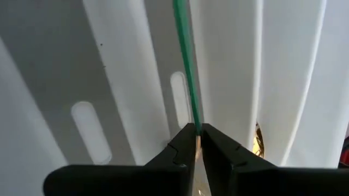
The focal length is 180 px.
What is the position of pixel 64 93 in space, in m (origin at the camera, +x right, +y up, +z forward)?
(-0.062, 0.003, 0.097)

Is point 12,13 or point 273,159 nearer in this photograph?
point 12,13

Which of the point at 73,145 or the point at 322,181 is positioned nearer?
the point at 322,181

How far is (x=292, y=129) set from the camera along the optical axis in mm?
190

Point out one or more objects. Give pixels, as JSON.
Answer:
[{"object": "green-handled utensil", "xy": [186, 60]}]

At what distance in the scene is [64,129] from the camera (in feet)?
0.334

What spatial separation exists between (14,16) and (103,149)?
83 millimetres

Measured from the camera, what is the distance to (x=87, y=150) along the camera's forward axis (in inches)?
4.38

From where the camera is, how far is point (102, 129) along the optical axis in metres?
0.112

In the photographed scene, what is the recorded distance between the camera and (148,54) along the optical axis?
0.112 m

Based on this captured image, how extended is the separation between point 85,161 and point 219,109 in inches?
4.24

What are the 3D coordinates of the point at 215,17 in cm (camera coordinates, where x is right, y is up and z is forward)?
(2.8, 5.7, 12.2)

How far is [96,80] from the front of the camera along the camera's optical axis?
0.102m

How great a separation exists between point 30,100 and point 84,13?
0.053 meters

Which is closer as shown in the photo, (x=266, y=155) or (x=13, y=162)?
(x=13, y=162)

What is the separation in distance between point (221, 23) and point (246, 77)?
0.169 feet

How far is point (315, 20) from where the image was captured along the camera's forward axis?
6.40 inches

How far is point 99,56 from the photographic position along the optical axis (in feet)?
0.326
